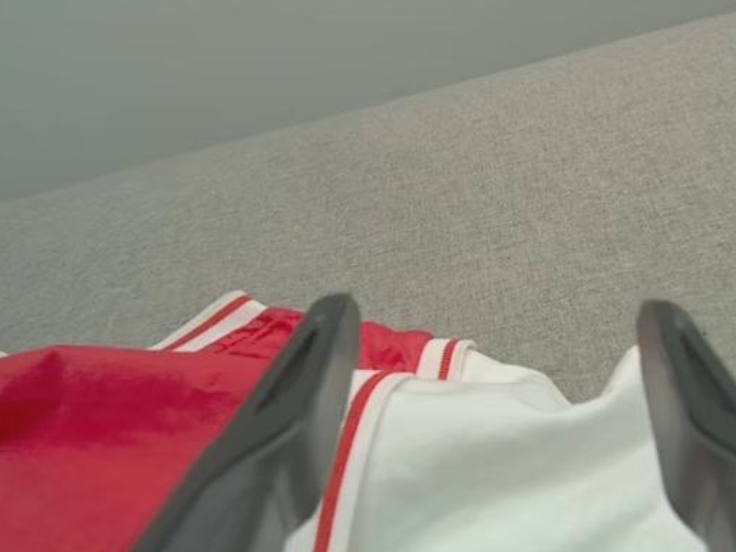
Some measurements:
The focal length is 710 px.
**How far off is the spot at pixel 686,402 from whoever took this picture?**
Around 0.082 metres.

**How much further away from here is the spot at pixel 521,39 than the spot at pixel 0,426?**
It's 0.342 metres deeper.

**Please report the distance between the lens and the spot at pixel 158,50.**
0.627 metres or so.

